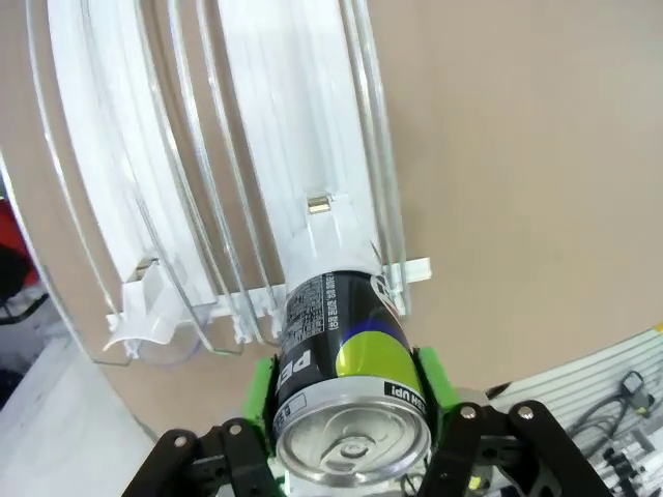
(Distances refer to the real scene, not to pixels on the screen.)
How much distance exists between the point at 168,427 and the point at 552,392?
23.49 inches

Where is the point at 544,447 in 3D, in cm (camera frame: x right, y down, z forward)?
(5.7, 5.0, 8.4)

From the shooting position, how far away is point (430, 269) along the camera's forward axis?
261 mm

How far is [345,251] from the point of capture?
0.186 metres

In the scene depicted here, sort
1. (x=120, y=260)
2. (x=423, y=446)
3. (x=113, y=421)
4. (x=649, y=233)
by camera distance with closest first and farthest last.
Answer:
1. (x=423, y=446)
2. (x=120, y=260)
3. (x=649, y=233)
4. (x=113, y=421)

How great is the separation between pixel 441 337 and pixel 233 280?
0.169 metres

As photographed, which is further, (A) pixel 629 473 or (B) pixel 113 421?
(B) pixel 113 421

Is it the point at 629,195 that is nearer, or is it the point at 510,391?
the point at 629,195

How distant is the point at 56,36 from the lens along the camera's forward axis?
0.157m

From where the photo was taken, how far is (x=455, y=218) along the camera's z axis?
24.6 centimetres

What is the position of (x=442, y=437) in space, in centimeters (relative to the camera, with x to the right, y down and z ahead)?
(2.9, 4.8, 9.5)

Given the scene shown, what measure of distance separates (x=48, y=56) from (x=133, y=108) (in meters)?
0.084

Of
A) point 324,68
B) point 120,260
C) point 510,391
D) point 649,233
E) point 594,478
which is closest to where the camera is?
point 594,478

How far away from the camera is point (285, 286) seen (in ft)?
0.833

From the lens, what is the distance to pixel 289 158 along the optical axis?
0.697ft

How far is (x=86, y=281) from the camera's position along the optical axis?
243mm

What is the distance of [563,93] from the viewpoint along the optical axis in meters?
0.206

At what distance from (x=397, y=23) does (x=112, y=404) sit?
5.687 feet

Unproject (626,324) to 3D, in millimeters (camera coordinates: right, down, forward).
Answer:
(306, 61, 314)

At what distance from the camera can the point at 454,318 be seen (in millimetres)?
285

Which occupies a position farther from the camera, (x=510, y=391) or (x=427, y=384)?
(x=510, y=391)

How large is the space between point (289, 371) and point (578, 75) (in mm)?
262

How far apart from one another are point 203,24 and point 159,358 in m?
0.252
